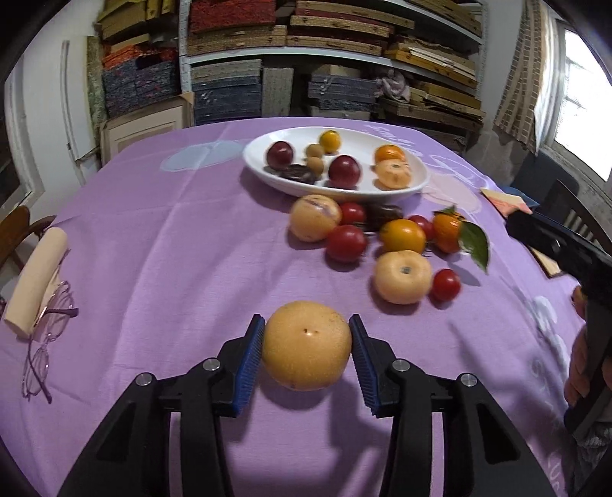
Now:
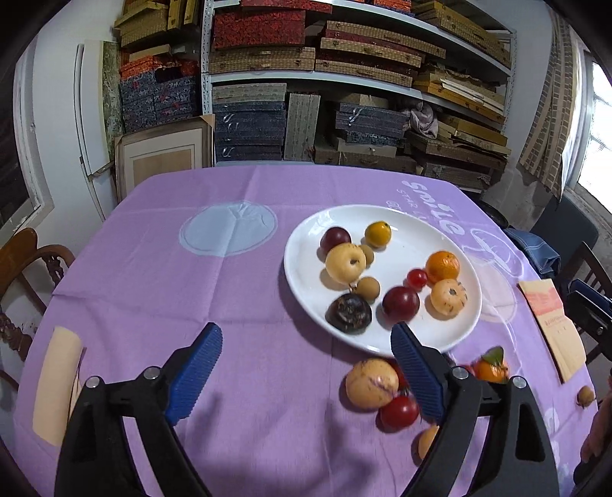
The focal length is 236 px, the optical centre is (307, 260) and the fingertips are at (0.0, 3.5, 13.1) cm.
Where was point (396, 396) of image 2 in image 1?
[340, 226]
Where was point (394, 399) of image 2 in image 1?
[337, 227]
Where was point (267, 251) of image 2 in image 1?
[234, 162]
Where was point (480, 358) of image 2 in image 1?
[435, 212]
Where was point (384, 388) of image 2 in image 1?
[319, 205]
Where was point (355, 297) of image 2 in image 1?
[302, 166]
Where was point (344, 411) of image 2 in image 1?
[290, 249]
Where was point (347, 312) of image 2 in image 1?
[293, 172]
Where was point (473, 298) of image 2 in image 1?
[419, 175]
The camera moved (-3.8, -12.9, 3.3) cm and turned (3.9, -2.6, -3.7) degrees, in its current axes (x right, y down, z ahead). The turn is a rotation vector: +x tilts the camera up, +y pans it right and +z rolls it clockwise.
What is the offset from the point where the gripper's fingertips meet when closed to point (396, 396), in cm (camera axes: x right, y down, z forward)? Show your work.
Same point in image 1: (340, 226)
Lens distortion: too large to triangulate
Depth ≈ 16.4 cm
Right of the camera ≈ 7.5 cm
Down from the camera ≈ 11.4 cm
From the fingertips = (right, down, depth) - fingertips = (7.5, 11.4, 16.4) - (0.0, 3.5, 13.1) = (7.5, 7.9, 3.3) cm
Between the fingers? no
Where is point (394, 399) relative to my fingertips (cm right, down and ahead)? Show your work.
Same point in image 1: (337, 227)
Lens distortion: too large to triangulate
Depth ≈ 16.2 cm
Right of the camera ≈ 7.2 cm
Down from the camera ≈ 11.6 cm
From the fingertips = (right, down, depth) - fingertips = (7.2, 11.6, 16.2) - (0.0, 3.5, 13.1) = (7.2, 8.1, 3.1) cm
Between the fingers? no
